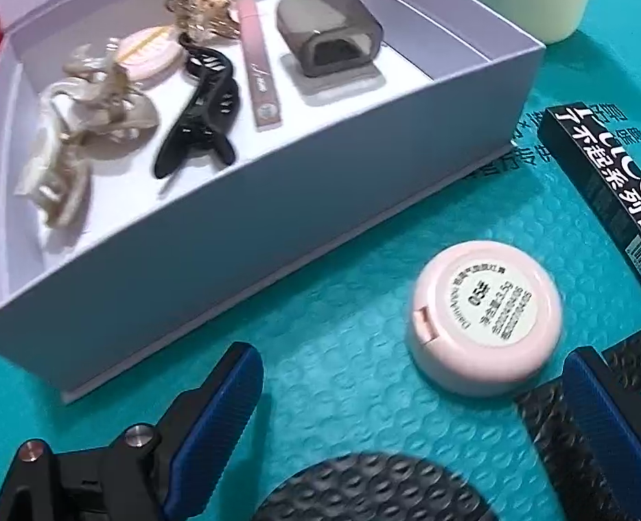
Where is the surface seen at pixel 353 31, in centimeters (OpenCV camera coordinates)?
(1.2, -10.9, 18.0)

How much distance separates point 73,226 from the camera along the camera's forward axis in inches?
6.66

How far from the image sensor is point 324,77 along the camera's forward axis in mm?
205

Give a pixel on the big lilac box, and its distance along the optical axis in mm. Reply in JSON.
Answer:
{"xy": [246, 207], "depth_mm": 116}

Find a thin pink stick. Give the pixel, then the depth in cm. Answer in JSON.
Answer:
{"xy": [260, 70], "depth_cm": 19.4}

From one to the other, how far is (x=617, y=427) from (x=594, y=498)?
0.192 ft

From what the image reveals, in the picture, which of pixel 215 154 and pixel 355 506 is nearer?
pixel 355 506

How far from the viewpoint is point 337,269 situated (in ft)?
0.50

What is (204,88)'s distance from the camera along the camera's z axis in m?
0.18

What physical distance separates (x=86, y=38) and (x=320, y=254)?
226 mm

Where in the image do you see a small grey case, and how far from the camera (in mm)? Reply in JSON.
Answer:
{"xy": [329, 39], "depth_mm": 180}

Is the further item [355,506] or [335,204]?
[335,204]

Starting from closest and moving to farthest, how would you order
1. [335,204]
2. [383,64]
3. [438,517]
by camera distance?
[438,517], [335,204], [383,64]

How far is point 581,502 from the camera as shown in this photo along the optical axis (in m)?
0.10

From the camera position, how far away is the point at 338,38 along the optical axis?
18.1 centimetres

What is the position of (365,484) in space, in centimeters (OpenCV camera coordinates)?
(1.1, 6.8, 11.4)

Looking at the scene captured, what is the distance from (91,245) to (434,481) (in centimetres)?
11.5

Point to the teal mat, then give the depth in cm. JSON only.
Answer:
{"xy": [342, 386], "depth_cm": 13.1}

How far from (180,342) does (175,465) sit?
73 mm

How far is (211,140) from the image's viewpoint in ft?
0.57

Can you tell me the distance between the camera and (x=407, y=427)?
0.400 feet

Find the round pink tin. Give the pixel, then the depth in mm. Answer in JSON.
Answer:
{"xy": [484, 317], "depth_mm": 115}
